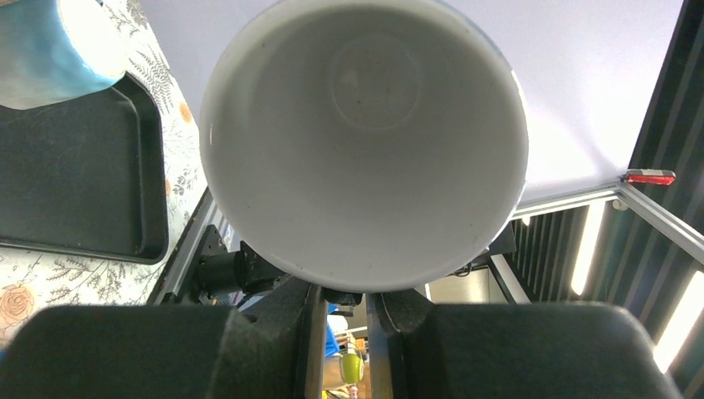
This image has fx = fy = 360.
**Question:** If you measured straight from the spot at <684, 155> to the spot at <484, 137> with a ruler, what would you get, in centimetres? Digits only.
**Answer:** 279.6

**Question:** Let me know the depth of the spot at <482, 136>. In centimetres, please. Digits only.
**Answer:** 9.1

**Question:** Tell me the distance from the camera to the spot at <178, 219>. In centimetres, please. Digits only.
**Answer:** 53.5

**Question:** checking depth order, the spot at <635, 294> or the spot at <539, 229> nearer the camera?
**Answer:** spot at <635, 294>

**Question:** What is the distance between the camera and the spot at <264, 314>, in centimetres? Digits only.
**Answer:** 7.5

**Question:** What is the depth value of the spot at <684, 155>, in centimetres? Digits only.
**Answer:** 209.6

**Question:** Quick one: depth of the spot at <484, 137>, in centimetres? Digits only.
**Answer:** 9.0

